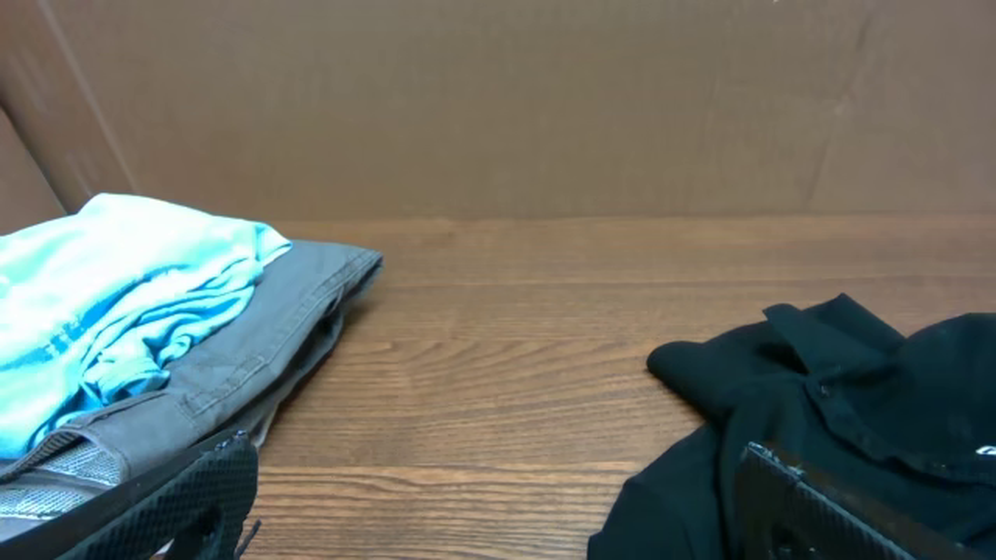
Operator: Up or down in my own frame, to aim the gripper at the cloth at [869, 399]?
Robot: down
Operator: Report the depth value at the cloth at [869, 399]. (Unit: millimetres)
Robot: 318
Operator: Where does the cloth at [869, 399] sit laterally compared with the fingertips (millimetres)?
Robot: 235 right
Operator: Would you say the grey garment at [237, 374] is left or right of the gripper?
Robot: left
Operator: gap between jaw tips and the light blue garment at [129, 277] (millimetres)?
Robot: 312
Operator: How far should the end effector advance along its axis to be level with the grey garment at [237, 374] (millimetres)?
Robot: 160
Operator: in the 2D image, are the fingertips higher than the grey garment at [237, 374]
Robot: no
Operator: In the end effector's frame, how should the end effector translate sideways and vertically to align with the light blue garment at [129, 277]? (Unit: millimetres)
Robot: 227 left; 60 down
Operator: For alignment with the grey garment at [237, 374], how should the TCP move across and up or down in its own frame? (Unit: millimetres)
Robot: 148 left; 99 down
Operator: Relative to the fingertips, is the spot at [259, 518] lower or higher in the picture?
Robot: lower
